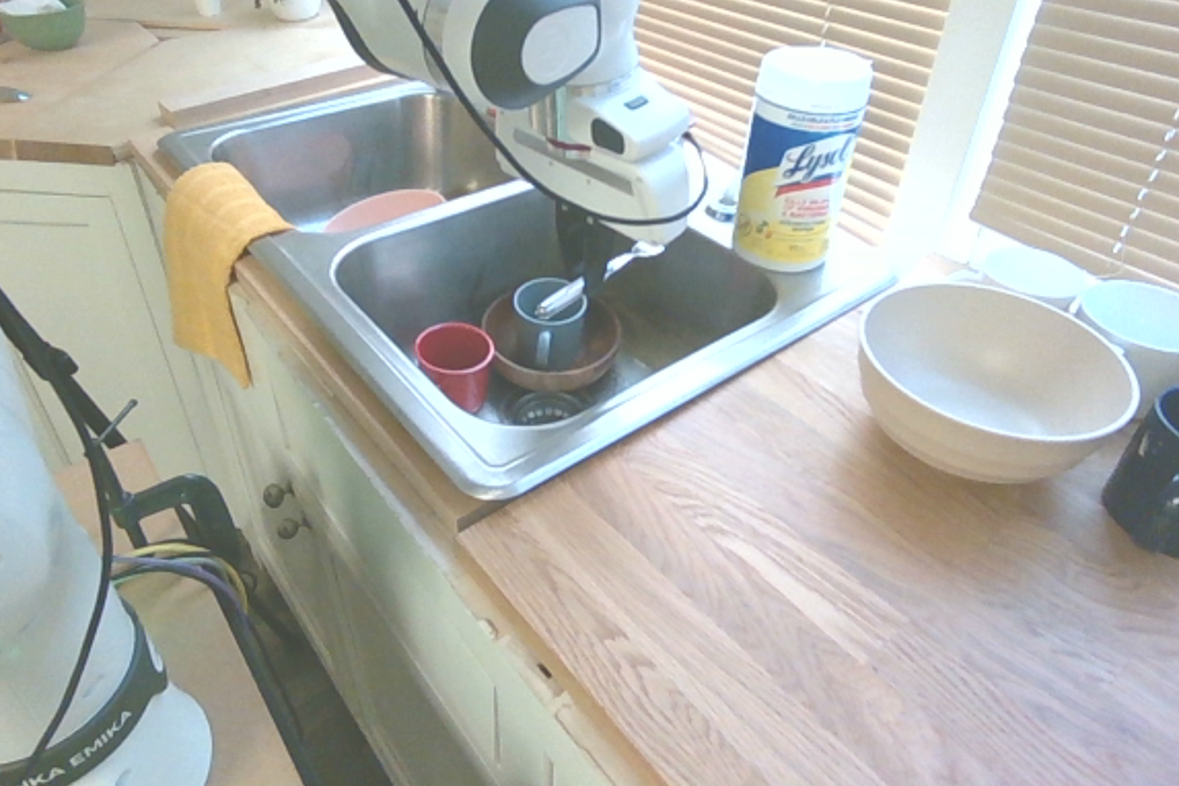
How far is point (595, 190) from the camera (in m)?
0.65
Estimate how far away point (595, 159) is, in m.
0.64
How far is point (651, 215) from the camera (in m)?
0.61
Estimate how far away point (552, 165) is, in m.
0.68
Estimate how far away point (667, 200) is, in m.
0.60
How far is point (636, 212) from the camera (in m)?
0.63
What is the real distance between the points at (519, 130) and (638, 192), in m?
0.14
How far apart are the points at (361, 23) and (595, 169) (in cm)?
20.8
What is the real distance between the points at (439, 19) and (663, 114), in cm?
17.7
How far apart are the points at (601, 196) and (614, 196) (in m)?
0.01
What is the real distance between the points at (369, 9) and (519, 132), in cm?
19.2
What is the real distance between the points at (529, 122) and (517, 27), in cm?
19.3
